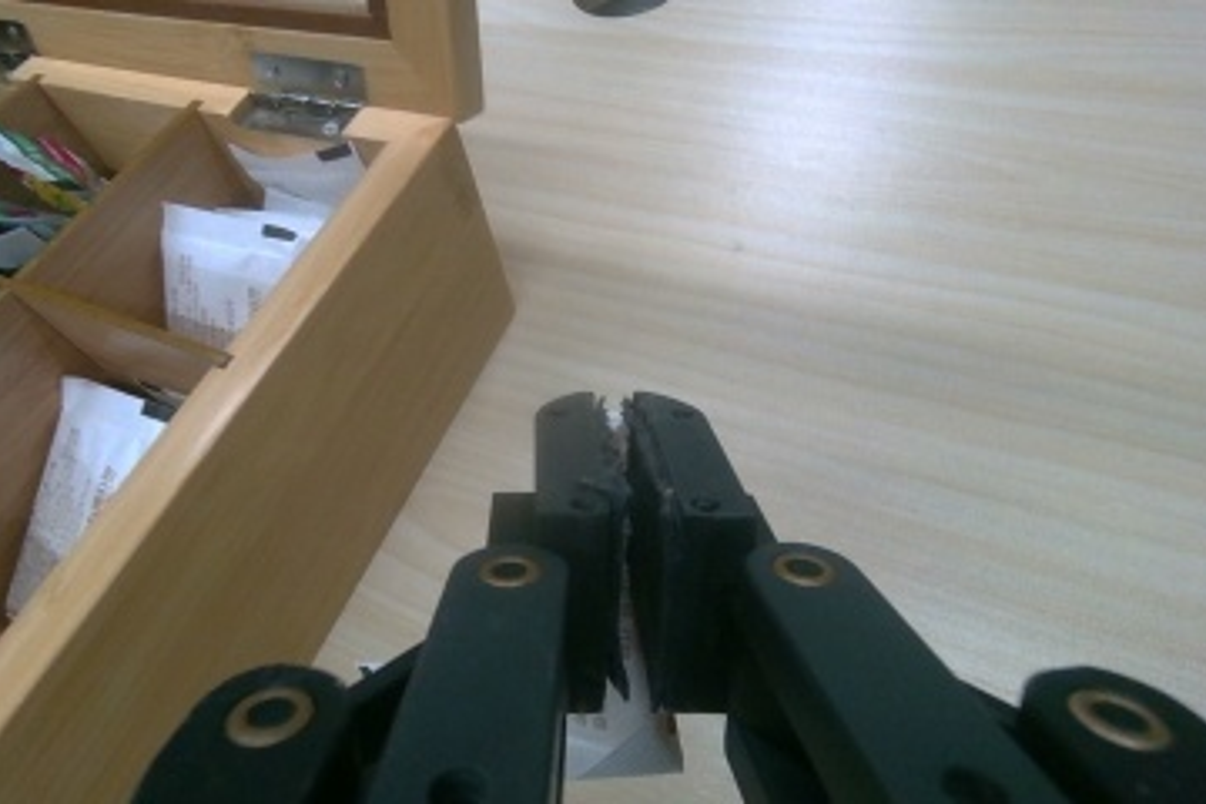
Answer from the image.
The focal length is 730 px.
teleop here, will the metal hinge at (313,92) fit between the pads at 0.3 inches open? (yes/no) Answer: no
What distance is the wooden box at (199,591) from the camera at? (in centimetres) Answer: around 14.4 centimetres
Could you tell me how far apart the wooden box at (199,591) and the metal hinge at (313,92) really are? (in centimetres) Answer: around 13.1 centimetres
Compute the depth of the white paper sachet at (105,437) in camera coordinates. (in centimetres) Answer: around 17.4 centimetres
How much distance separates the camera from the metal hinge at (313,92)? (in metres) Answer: around 0.194 metres
